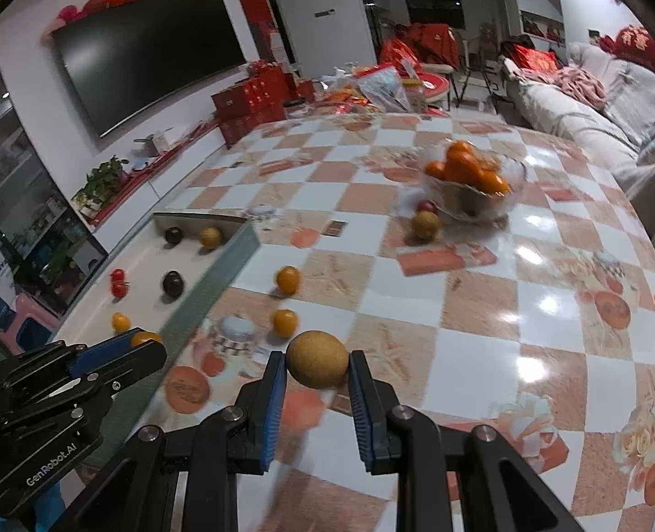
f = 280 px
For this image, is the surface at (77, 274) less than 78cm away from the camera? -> Nope.
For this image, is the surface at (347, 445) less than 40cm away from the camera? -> Yep.
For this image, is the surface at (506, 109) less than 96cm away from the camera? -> Nope.
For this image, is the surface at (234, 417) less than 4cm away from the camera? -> Nope.
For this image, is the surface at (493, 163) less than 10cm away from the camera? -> Nope.
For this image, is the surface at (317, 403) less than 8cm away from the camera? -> Nope.
